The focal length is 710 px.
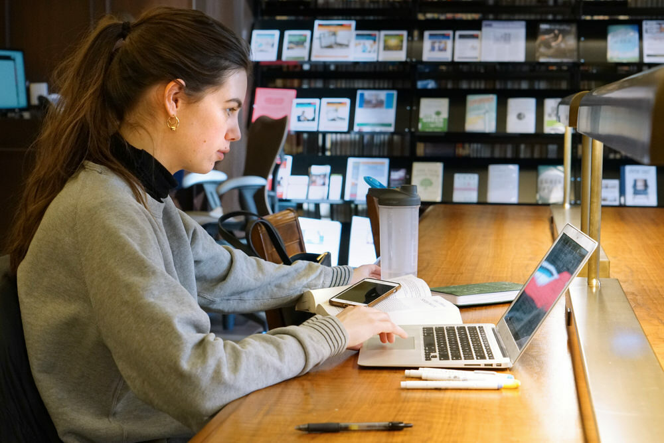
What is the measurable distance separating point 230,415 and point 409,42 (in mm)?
4653

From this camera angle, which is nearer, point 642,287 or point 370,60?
point 642,287

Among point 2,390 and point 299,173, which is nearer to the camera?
point 2,390

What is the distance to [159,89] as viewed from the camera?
1089 mm

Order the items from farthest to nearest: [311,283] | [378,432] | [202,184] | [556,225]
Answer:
[202,184] > [556,225] > [311,283] > [378,432]

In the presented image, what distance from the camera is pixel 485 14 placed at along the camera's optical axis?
16.8ft

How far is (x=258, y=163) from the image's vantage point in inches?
161

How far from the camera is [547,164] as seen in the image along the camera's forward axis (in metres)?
5.11

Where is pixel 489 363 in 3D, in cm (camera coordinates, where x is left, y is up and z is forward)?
(-22, -20, 100)

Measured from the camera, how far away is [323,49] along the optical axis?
5156 mm

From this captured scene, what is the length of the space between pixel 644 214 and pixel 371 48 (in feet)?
9.36

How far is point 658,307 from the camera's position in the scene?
4.26 ft

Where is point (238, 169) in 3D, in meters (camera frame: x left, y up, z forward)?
(0.71, 0.39, 5.34)

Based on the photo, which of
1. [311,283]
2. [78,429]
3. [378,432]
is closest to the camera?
[378,432]

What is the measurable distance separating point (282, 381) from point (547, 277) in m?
0.45

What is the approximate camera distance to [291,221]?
2072mm

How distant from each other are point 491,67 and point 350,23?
1078 millimetres

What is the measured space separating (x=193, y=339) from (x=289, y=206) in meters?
4.54

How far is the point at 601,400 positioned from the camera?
2.61 ft

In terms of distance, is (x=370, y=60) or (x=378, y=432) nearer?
(x=378, y=432)

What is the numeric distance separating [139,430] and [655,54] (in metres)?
4.76

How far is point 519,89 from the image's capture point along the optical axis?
16.7ft

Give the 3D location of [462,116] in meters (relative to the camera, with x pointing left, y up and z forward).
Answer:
(-0.95, 0.77, 5.14)
